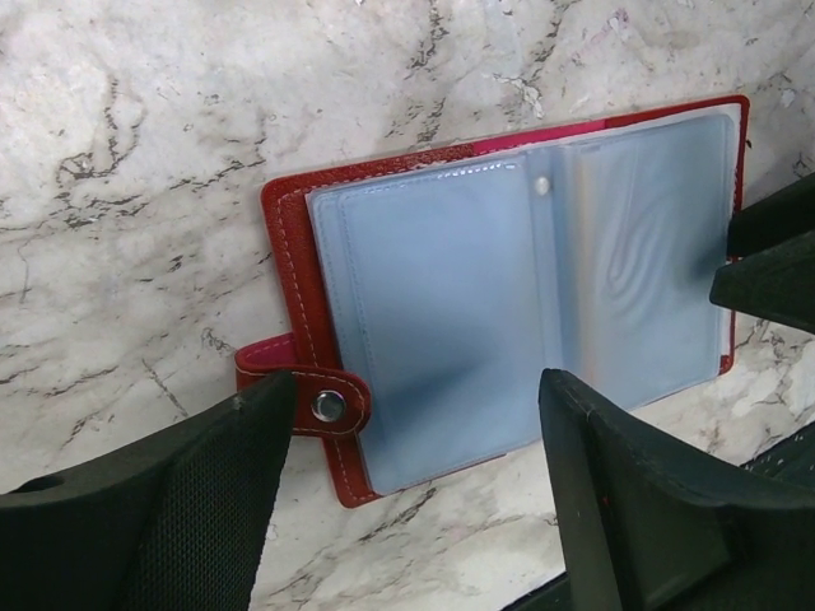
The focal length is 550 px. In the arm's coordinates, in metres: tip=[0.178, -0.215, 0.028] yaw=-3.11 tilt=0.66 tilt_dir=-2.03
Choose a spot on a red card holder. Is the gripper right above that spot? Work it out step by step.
Red card holder: at (301, 353)
Going straight down, the gripper lands at: (401, 361)
Error right in the image ~ -0.028 m
Error up in the image ~ 0.005 m
Image right, in the arm's axes = (cos(yaw), sin(yaw)) = (cos(-3.11), sin(-3.11)) = (-1.000, -0.032)
Image up, in the arm's axes = (-sin(yaw), cos(yaw)) = (0.032, -1.000)
Move = error right * image right + error up * image up = -0.028 * (-1.000, -0.032) + 0.005 * (0.032, -1.000) = (0.028, -0.004) m
Target = tip + move = (0.178, -0.215) + (0.028, -0.004) = (0.206, -0.219) m
Length of the move = sqrt(0.028**2 + (-0.004)**2) = 0.028 m
Lined up (within 0.02 m)? 0.028 >= 0.02, so no
